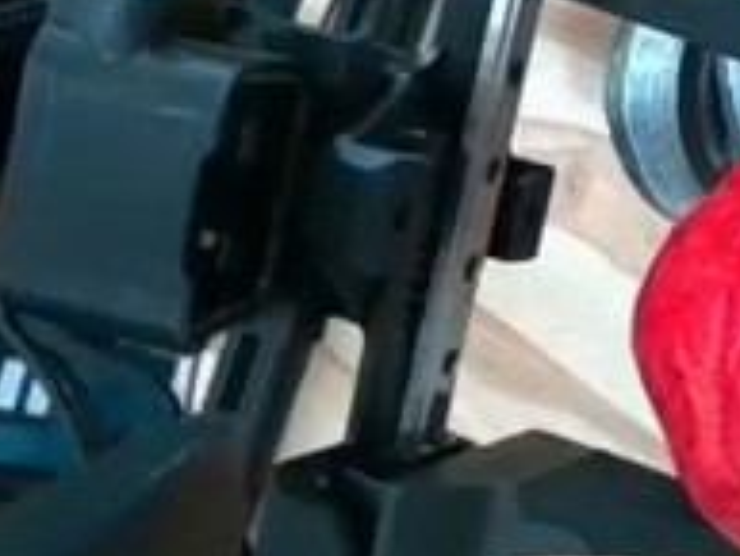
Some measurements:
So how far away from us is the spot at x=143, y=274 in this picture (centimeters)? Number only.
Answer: 19.7
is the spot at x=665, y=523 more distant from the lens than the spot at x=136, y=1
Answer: yes
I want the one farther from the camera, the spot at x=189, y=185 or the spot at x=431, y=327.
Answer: spot at x=431, y=327
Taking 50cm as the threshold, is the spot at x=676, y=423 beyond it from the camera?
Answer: no
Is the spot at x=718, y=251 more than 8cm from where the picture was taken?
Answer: yes
